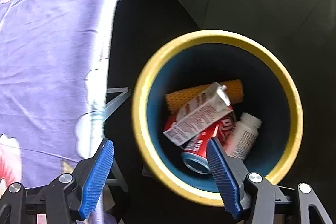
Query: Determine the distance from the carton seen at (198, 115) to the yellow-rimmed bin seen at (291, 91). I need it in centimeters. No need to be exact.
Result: It's about 15 centimeters.
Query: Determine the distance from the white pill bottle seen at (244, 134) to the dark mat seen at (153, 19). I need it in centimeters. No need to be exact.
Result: It's about 97 centimeters.
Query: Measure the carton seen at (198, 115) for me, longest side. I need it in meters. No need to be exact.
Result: 0.12 meters or so.
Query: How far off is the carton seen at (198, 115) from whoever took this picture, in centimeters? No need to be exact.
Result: Approximately 28 centimeters.
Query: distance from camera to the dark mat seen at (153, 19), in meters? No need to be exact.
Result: Close to 1.06 meters.
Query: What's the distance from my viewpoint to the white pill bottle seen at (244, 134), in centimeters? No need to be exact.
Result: Roughly 28 centimeters from the viewpoint.
